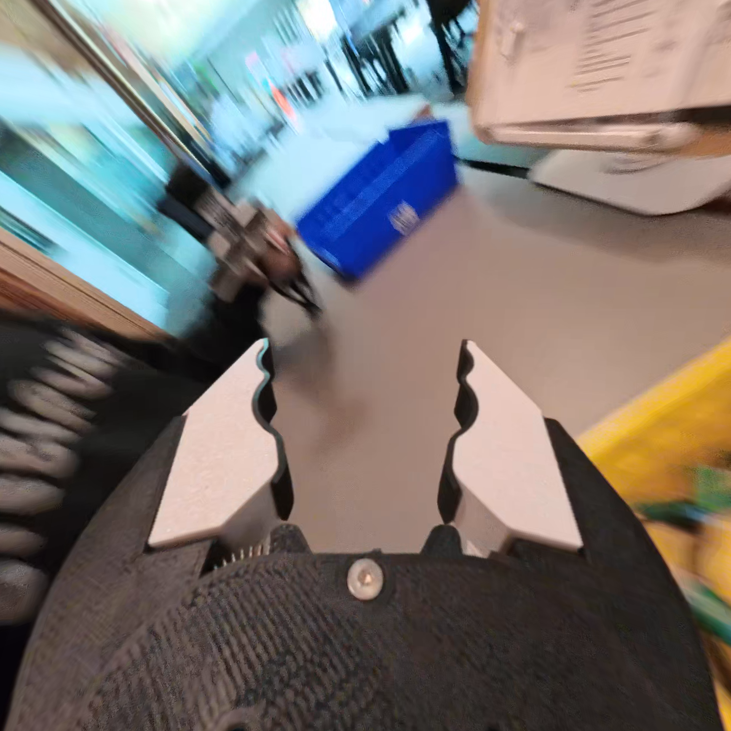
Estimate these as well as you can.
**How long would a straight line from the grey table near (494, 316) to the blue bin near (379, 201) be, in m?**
Around 0.286 m

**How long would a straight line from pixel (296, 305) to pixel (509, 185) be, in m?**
Around 0.438 m

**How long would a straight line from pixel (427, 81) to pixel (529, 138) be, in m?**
Around 4.365 m

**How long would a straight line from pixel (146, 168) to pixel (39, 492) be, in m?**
Around 6.633 m

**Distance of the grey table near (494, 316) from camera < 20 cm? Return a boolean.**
False

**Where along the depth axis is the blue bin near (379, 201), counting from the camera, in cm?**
Around 50.6 cm

